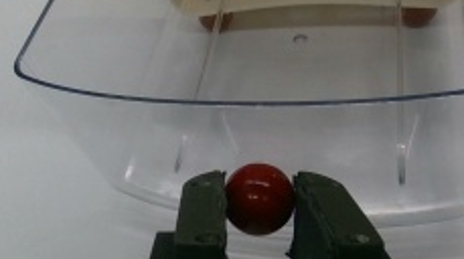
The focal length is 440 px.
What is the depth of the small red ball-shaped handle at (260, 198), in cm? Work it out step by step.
Real span ≈ 1.6 cm
Opposite edges: (258, 162), (263, 233)
Apparent span = √((263 − 258)² + (233 − 162)²) = 71 px
Distance from the camera = focal length × real span ÷ apparent span = 440 × 1.6 ÷ 71 = 9.9 cm
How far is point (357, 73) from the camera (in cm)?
18.6
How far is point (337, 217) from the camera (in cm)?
8.2
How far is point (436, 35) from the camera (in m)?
0.191
